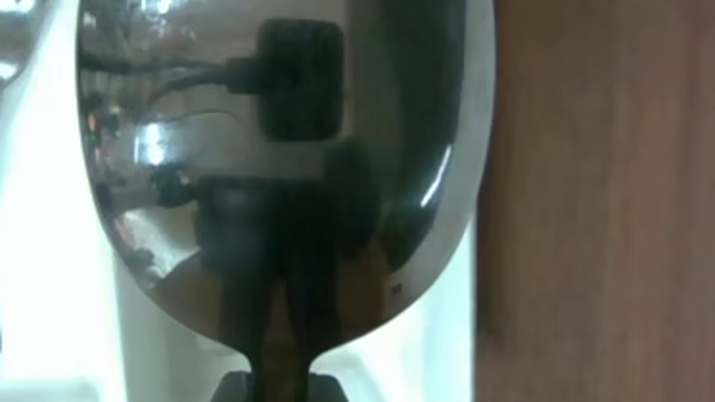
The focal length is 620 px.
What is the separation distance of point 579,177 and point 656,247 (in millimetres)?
54

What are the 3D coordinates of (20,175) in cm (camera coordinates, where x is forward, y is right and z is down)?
(21.0, -12.1, -0.9)

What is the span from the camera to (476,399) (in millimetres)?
286

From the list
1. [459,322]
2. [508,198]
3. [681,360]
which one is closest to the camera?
[459,322]

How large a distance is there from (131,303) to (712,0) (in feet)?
0.90

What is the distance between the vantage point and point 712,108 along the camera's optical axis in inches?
11.80

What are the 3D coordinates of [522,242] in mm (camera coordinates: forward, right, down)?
(279, 70, 17)

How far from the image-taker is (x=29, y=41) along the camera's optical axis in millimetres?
201

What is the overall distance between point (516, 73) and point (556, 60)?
1.9 cm

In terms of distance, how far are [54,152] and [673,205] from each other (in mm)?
267

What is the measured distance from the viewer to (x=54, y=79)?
208 millimetres

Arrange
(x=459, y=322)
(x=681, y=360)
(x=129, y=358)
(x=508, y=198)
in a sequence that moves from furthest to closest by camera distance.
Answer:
(x=681, y=360), (x=508, y=198), (x=459, y=322), (x=129, y=358)

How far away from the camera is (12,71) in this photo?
7.92 inches

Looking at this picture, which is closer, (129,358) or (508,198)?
(129,358)

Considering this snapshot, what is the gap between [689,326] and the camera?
0.32 meters

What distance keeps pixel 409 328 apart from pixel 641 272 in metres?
0.14

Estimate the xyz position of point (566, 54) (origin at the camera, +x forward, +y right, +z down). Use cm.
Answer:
(27.1, 8.6, -6.2)

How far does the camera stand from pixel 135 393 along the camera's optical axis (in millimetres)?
202

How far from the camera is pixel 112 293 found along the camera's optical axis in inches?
7.29

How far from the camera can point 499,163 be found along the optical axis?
10.61 inches

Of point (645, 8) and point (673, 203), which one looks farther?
point (673, 203)

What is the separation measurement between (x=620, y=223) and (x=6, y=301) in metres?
0.26

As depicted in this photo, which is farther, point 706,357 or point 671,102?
point 706,357
